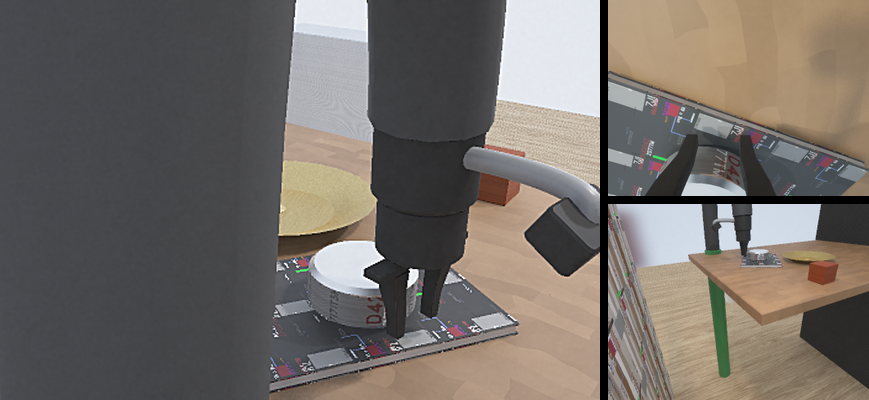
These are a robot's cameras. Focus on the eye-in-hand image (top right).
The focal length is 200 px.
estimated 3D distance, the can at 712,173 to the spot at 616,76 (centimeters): 10
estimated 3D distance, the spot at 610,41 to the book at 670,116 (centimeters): 6
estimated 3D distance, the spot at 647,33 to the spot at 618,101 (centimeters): 6
